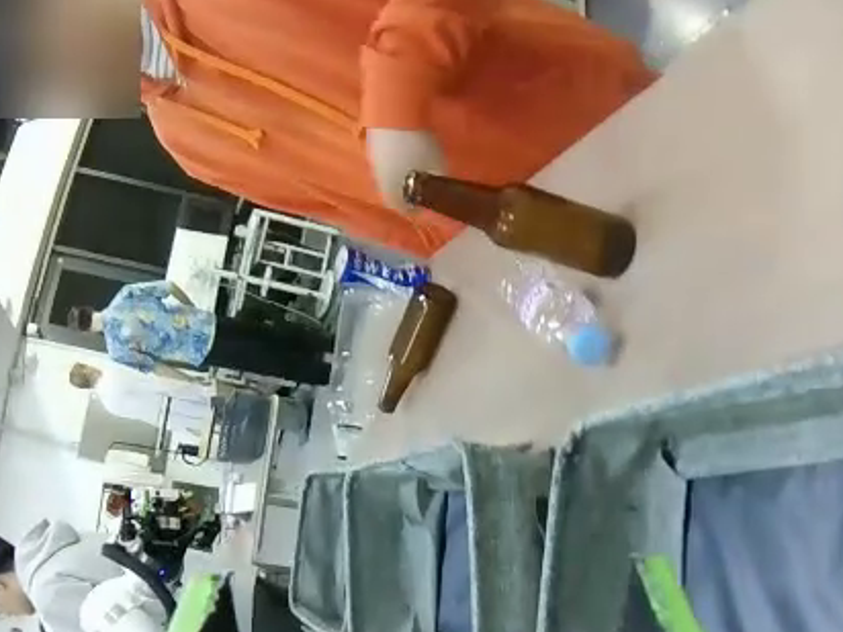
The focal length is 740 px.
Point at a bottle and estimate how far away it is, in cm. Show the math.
Position in the image: (522, 217)
Edges: (405, 183), (632, 251)
Apparent size = √((632 − 405)² + (251 − 183)²) = 237 px
Real size ≈ 19.2 cm
Depth = focal length × real size / apparent size = 740 × 19.2 / 237 = 59.9 cm
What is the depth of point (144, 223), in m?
5.82
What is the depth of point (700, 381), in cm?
47.9
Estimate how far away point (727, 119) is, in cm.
49.2
